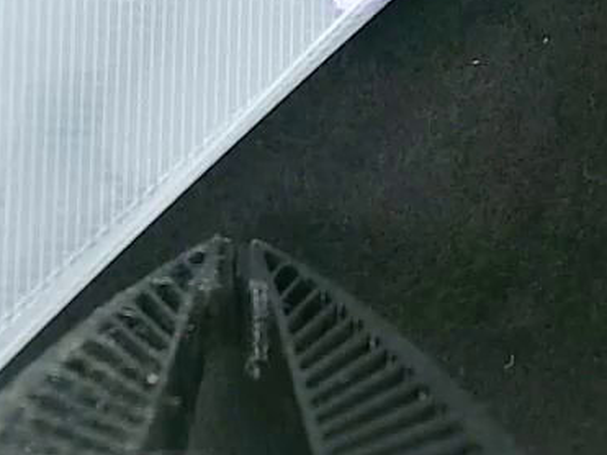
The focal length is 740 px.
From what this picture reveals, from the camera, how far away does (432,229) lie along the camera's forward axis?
0.161m

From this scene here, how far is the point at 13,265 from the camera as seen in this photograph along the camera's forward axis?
15.3cm

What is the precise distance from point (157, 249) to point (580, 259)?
9.1 cm

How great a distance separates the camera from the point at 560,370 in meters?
0.164

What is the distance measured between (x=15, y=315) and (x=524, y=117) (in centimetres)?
11.5

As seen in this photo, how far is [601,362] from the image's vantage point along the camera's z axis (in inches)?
6.51

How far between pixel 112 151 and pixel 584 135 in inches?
4.05

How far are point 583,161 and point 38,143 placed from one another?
0.385ft

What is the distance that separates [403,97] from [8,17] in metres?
0.085

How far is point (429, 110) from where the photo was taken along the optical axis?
16.1 cm

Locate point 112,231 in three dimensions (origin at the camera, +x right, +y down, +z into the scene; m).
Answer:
(-0.040, 0.001, 0.155)

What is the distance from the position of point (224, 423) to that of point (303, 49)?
0.081m

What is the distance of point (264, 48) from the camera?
6.34 inches

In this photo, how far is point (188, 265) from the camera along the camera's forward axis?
13.2 centimetres

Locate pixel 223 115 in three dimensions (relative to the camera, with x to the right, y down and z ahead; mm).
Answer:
(-18, -25, 161)

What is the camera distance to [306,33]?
0.531ft

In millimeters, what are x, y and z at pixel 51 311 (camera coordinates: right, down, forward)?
(-51, 17, 150)

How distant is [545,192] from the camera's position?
0.164 m
